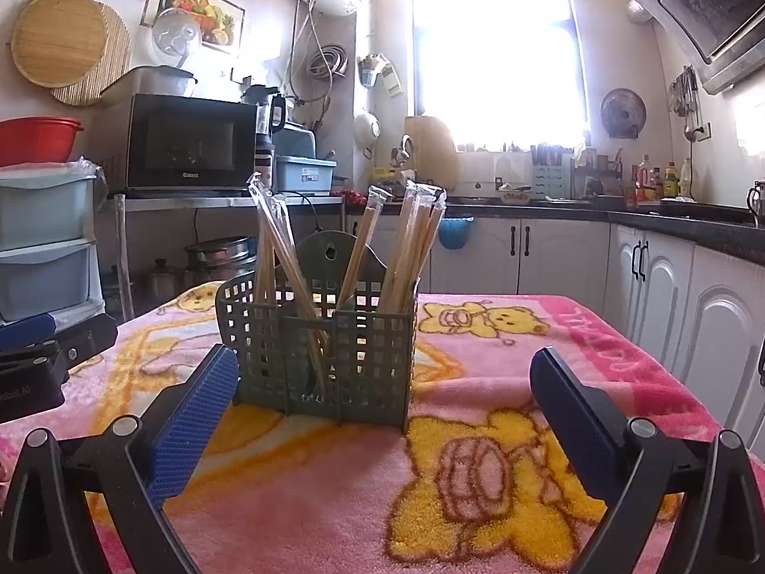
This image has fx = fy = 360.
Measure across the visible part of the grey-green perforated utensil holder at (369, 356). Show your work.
Real size ≈ 17.5 cm
Edges: (306, 414), (324, 231)
Apparent size = √((324 - 306)² + (414 - 231)²) = 184 px
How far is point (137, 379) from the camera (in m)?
0.33
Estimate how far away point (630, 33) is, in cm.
157.0
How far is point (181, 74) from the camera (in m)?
0.84
